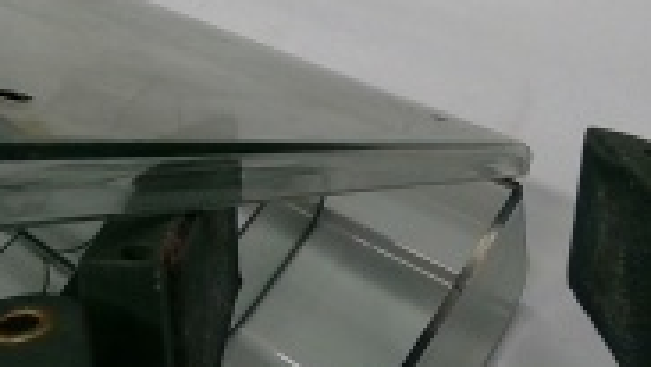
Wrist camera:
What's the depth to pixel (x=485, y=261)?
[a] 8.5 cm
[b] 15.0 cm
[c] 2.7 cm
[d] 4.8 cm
[b] 15.0 cm
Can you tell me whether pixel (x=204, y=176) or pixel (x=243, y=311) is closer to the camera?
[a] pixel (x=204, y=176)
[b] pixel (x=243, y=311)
[a] pixel (x=204, y=176)
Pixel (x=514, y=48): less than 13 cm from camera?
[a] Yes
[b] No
[b] No
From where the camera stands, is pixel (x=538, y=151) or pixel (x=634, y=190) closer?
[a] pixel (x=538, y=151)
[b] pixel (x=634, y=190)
[b] pixel (x=634, y=190)
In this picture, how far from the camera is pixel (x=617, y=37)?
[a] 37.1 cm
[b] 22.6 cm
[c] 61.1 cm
[b] 22.6 cm
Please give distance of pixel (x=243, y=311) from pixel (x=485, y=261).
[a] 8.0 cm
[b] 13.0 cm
[a] 8.0 cm
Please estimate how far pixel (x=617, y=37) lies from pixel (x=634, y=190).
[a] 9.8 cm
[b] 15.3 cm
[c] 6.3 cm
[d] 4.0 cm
[b] 15.3 cm
